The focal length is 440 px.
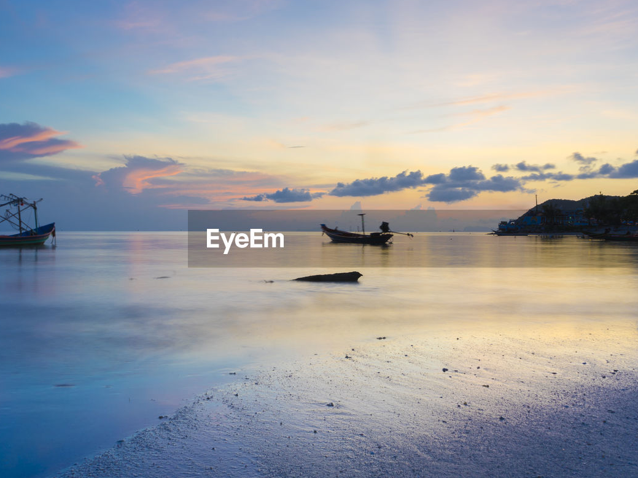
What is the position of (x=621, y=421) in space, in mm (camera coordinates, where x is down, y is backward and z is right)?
(2010, -4897, 3319)

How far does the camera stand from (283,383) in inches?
262

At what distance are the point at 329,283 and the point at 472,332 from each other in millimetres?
12720

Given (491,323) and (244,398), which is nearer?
(244,398)

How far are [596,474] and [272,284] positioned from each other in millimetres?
20309

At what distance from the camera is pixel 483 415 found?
200 inches

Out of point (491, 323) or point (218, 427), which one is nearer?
point (218, 427)

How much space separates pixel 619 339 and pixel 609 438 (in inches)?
246

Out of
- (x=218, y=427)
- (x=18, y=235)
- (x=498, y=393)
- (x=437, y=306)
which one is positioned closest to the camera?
(x=218, y=427)

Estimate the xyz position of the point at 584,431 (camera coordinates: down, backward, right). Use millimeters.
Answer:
(2020, -4657, 2772)

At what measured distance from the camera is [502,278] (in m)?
27.5

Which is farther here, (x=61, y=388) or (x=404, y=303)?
(x=404, y=303)

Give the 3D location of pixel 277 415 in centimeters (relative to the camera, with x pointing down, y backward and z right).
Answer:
(213, -524, -50)

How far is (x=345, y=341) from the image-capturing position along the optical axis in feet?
33.3

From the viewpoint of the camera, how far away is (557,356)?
796 centimetres

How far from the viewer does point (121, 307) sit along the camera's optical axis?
55.7ft

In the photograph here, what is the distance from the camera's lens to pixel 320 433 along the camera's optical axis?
466cm

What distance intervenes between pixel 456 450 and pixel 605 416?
2.06m

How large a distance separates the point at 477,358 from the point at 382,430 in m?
3.83

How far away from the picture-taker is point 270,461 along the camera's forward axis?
4.08m

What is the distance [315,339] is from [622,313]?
32.5 ft

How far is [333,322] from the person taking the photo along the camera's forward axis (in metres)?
12.8

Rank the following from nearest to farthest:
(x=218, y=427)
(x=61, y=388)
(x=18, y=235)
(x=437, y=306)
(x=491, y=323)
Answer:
(x=218, y=427)
(x=61, y=388)
(x=491, y=323)
(x=437, y=306)
(x=18, y=235)
